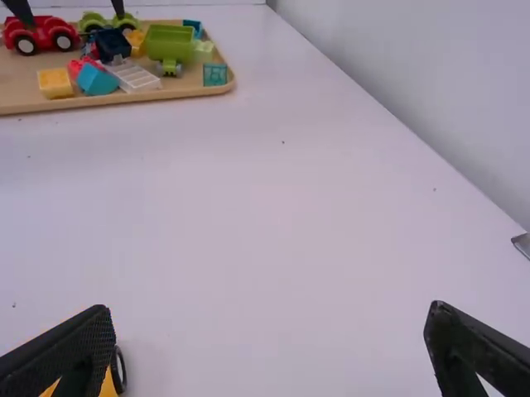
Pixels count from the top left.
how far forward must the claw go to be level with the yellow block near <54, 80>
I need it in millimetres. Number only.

337

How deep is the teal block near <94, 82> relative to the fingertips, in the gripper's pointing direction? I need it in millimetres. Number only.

351

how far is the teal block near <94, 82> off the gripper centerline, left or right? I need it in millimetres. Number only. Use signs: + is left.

214

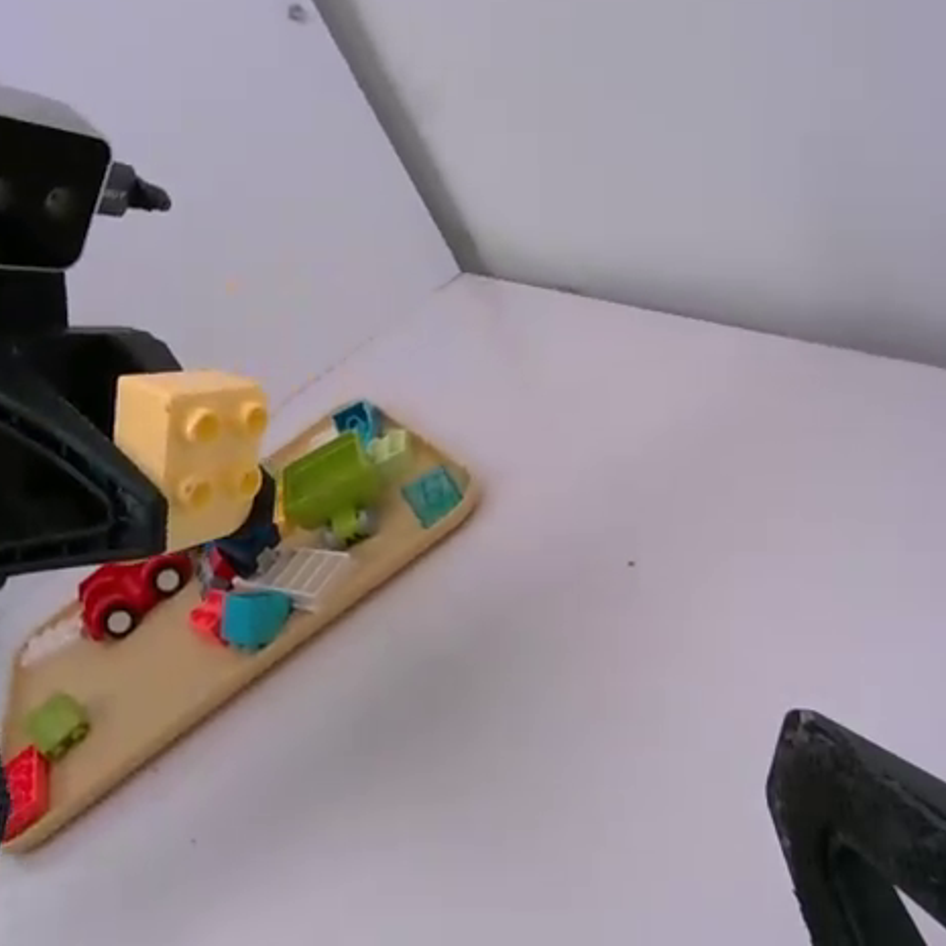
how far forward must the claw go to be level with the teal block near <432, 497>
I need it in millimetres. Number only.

390

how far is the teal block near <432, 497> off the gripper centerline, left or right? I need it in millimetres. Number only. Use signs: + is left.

-32

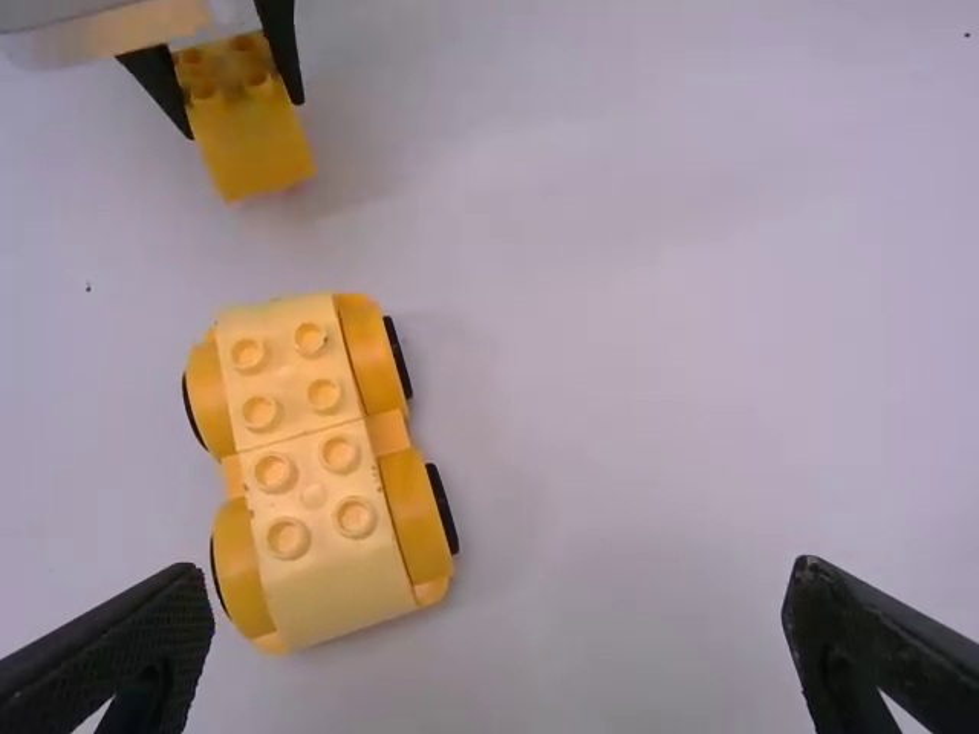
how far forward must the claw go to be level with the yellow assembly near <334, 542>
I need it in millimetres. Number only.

39

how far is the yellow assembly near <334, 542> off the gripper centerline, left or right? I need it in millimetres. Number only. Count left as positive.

38

